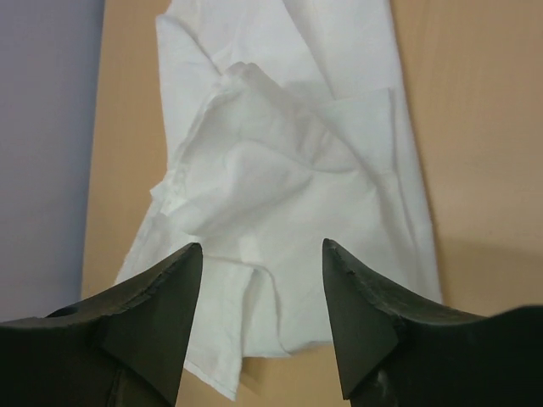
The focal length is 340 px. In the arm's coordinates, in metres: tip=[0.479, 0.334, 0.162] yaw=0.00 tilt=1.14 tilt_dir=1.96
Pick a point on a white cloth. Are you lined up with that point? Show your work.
White cloth: at (232, 188)
Spot straight below the gripper: (365, 247)
Offset right in the image ≈ -0.061 m
Offset up in the image ≈ 0.040 m
Image right, in the arm's axes = (cos(yaw), sin(yaw)) = (cos(0.00), sin(0.00)) = (1.000, 0.000)
Image up, in the arm's axes = (-sin(yaw), cos(yaw)) = (0.000, 1.000)
Move = offset right × image right + offset up × image up = -0.061 × (1.000, 0.000) + 0.040 × (0.000, 1.000) = (-0.061, 0.040) m
Goal = tip + move = (0.479, 0.334) + (-0.061, 0.040) = (0.418, 0.374) m
Length of the move = √((-0.061)² + 0.040²) = 0.073 m
Lined up (within 0.02 m)? 0.073 ≥ 0.02, so no
